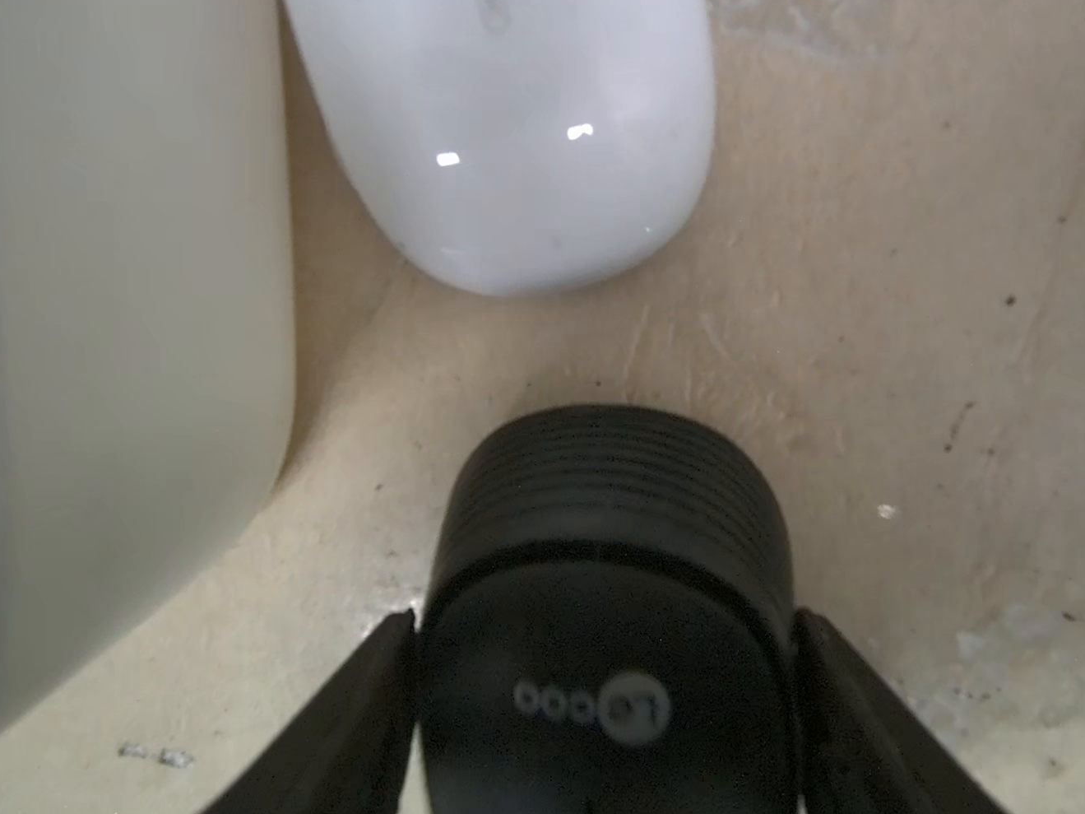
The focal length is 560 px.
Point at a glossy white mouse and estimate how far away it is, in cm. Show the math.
Position in the image: (507, 61)
Endpoints: (309, 83), (708, 21)
Apparent size = sqrt((708 - 309)**2 + (83 - 21)**2) = 404 px
Actual size ~ 5.6 cm
Distance = focal length * actual size / apparent size = 560 * 5.6 / 404 = 7.8 cm
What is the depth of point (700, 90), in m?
0.080
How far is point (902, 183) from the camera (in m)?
0.099
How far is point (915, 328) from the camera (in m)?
0.101
